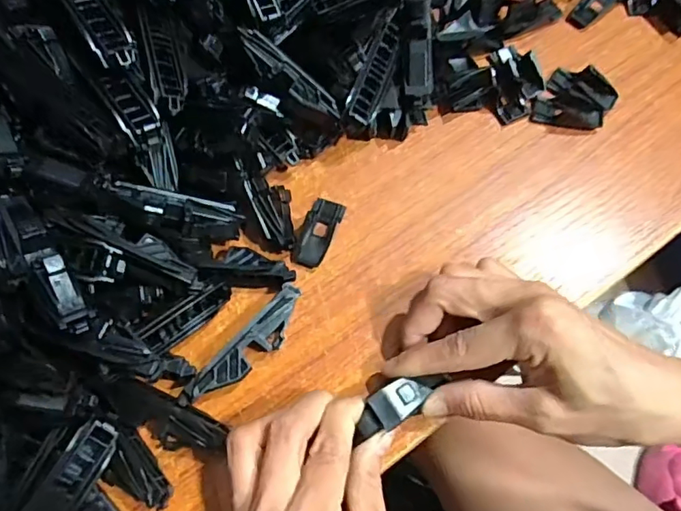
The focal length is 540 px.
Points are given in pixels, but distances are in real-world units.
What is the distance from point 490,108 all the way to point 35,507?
322mm

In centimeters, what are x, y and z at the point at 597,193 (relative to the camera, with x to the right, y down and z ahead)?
(15.2, -3.7, 32.3)

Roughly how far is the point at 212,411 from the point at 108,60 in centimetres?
17.9

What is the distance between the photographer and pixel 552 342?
9.05 inches

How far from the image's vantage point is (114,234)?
26.0cm

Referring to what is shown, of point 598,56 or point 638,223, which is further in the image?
point 598,56

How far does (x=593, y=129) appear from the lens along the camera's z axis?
1.097ft

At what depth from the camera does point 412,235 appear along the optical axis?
31.2cm

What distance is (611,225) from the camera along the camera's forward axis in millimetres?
317

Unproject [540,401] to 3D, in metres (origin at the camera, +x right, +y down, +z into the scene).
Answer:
(0.086, 0.063, 0.238)

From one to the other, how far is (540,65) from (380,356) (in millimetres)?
214

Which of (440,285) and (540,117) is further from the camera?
(540,117)

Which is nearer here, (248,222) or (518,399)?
(518,399)

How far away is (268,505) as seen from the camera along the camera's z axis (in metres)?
0.221

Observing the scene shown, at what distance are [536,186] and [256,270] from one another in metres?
0.174

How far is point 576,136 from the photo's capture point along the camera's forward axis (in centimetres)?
33.5

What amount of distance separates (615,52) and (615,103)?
0.044m

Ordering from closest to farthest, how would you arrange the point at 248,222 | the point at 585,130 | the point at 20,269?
the point at 20,269 < the point at 248,222 < the point at 585,130

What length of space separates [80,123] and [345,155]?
152mm

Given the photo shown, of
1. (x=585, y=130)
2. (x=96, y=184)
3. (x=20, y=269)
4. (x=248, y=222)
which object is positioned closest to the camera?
(x=20, y=269)

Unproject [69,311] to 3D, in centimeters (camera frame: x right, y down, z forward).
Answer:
(-11.5, 2.4, 22.6)

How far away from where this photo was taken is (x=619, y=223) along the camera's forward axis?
1.039ft

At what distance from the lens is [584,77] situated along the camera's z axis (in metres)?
0.343
